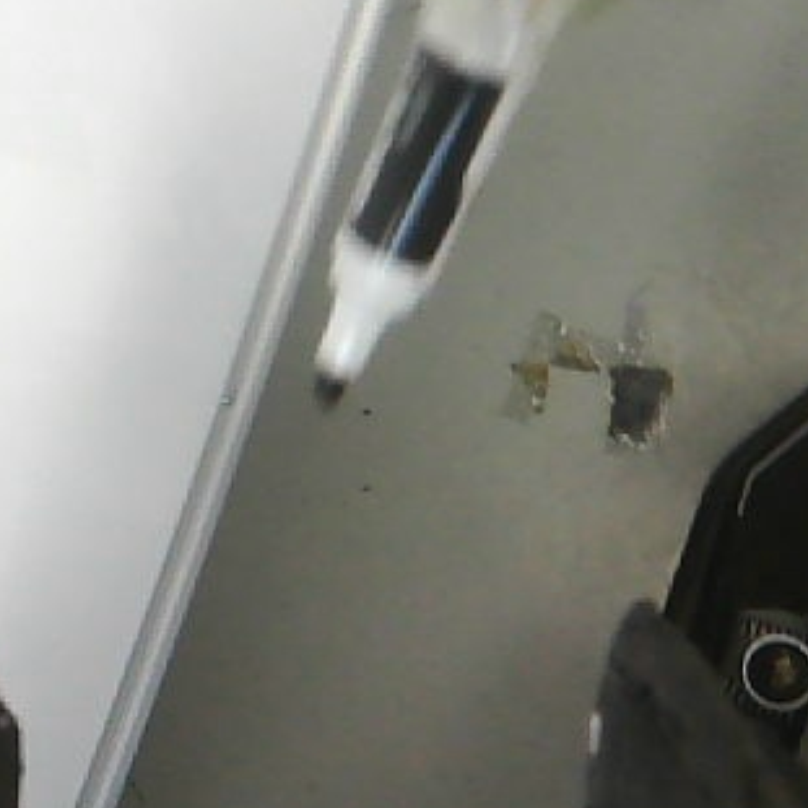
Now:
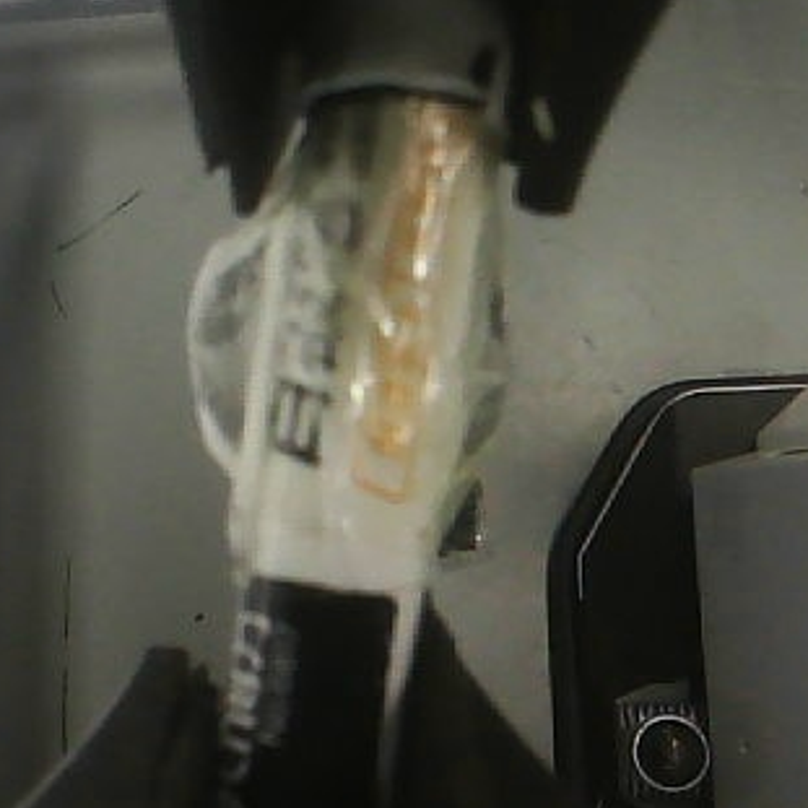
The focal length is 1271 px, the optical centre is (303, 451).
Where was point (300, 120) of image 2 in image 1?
moved
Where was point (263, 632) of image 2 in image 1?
moved
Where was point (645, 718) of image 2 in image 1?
[766, 634]
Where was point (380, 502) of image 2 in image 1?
moved
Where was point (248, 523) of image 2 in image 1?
moved
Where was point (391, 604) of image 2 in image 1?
moved
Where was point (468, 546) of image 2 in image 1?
[639, 437]
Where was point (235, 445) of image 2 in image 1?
moved
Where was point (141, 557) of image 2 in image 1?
hidden
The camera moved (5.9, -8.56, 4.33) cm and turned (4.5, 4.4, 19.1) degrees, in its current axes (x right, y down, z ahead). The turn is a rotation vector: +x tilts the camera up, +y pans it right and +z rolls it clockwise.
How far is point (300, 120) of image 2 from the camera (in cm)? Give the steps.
Match in image 1: it moved, so can't triangulate
Depth by eye ≈ 11.1 cm
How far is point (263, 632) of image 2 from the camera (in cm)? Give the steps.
Match in image 1: it moved, so can't triangulate
Depth by eye ≈ 10.6 cm
